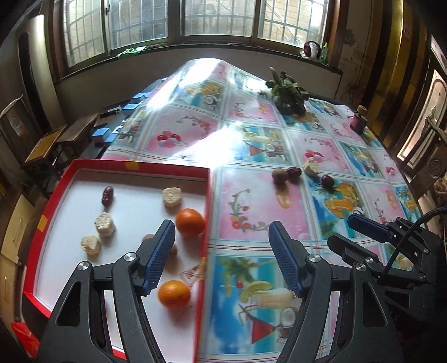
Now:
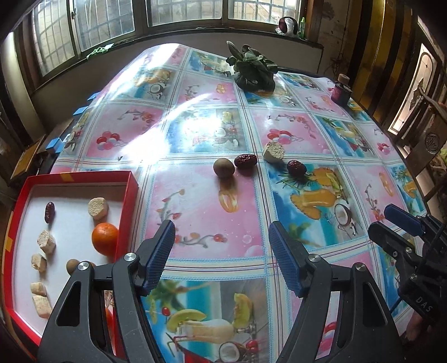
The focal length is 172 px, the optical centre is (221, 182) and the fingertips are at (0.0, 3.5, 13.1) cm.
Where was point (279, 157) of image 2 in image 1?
[316, 171]
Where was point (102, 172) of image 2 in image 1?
[176, 166]
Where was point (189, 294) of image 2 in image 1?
[259, 268]
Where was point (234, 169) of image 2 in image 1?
[287, 177]
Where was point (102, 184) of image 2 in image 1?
[171, 177]
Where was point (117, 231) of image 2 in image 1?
[203, 217]
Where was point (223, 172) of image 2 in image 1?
[280, 179]
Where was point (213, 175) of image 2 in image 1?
[270, 181]
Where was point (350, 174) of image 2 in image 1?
[364, 189]
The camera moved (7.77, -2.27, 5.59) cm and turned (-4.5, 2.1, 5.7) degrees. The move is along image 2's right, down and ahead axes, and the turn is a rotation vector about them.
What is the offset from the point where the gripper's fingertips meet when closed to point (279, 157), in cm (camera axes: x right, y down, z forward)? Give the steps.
Match in image 1: (316, 171)
Lens distortion: too large to triangulate
Depth by eye ≈ 22.2 cm
Right of the camera ≈ 7.8 cm
Down from the camera ≈ -3.4 cm
From the fingertips = (right, down, depth) - fingertips = (7.8, -3.4, 22.2) - (0.0, 3.5, 13.1) = (7.8, -6.9, 9.1) cm
Between the fingers? no
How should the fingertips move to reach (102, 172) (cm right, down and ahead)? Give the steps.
Match in image 1: (176, 166)
Lens distortion: too large to triangulate
Depth by eye ≈ 18.0 cm
Right of the camera ≈ -15.1 cm
Down from the camera ≈ -1.2 cm
From the fingertips = (right, down, depth) - fingertips = (-15.1, -1.2, 18.0) - (0.0, 3.5, 13.1) = (-15.1, -4.7, 4.9) cm
Between the fingers? no
